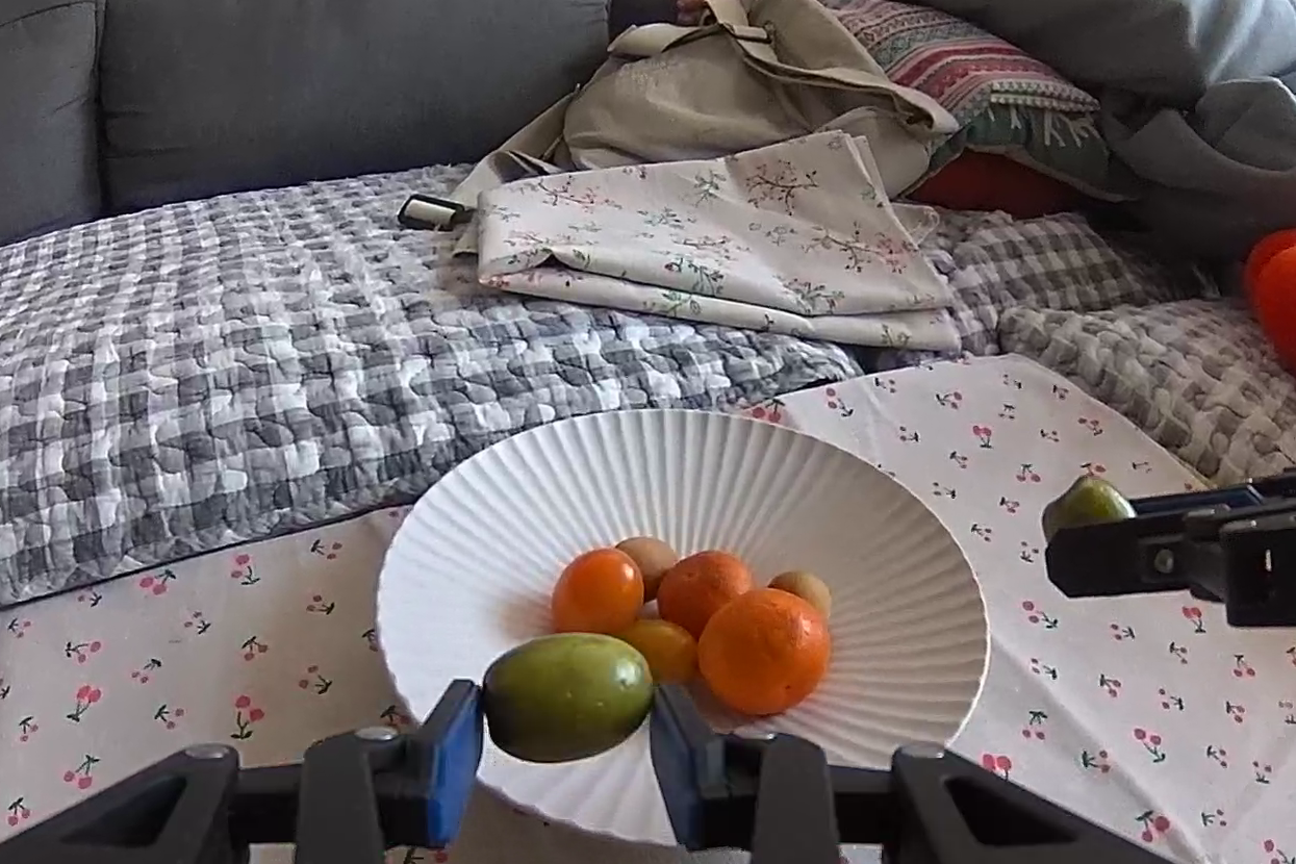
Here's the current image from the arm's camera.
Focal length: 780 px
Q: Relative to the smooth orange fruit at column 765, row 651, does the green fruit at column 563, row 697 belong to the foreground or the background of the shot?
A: the foreground
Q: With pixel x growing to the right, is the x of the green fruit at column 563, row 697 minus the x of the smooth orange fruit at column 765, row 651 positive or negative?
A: negative
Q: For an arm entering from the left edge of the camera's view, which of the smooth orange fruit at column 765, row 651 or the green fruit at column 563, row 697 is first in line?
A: the green fruit
